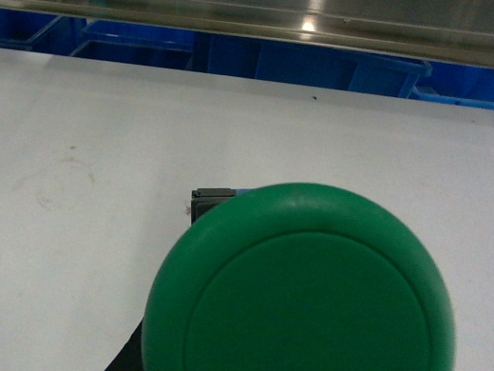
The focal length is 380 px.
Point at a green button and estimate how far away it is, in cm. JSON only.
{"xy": [297, 302], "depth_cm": 6.8}
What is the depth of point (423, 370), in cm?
6.7
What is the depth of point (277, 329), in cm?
6.8
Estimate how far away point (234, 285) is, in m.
0.067
